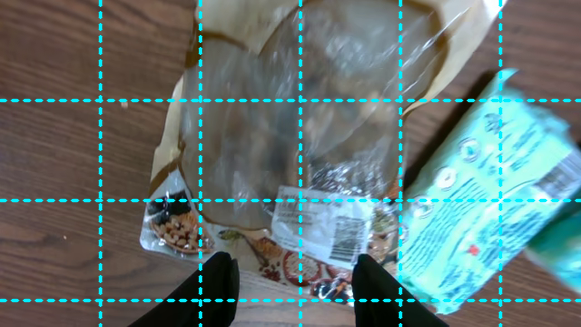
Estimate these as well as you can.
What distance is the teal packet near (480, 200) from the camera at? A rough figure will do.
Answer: 156 millimetres.
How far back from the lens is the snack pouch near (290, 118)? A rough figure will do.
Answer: 125 millimetres.
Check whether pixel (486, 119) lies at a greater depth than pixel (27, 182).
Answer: No.
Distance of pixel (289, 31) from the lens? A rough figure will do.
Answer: 118 millimetres.
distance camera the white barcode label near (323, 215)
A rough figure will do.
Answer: 126 millimetres.
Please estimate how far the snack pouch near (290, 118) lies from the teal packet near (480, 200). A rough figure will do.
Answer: 113 millimetres.
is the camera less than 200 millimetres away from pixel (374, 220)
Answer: Yes.
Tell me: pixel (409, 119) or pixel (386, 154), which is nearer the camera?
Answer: Pixel (386, 154).
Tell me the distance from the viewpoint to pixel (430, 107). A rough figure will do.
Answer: 165 millimetres.
